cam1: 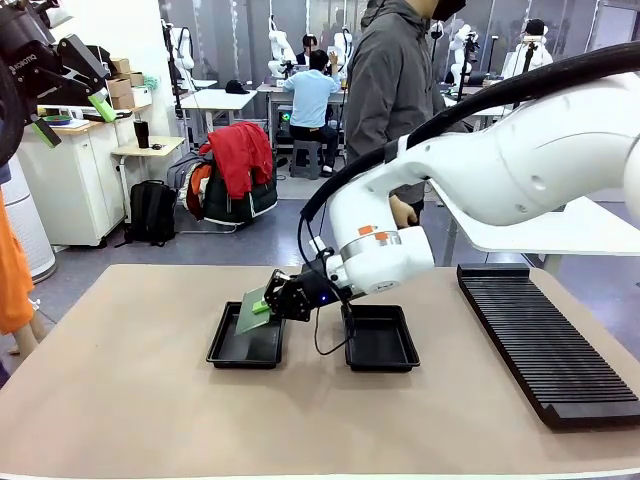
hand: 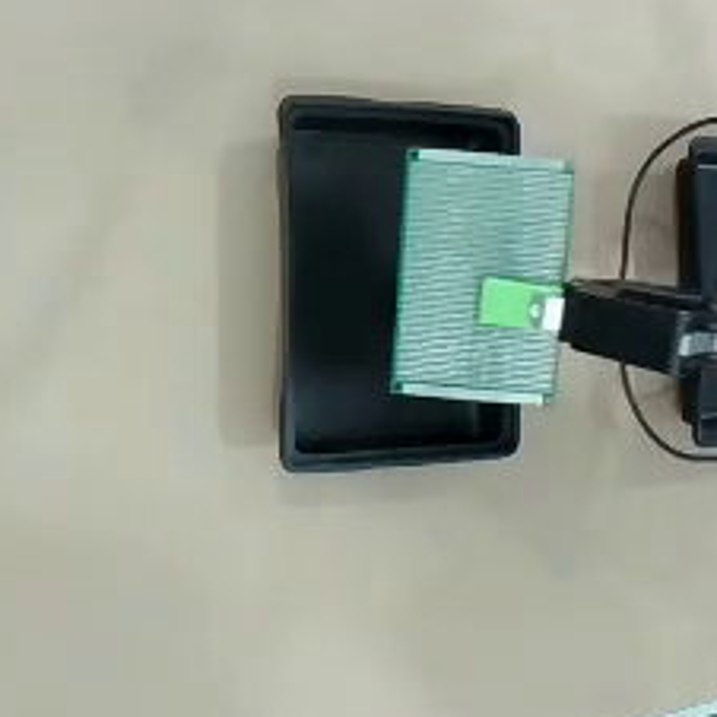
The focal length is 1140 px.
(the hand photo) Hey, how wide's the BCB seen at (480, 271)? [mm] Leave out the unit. 82
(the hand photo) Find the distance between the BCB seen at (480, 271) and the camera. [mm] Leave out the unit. 543
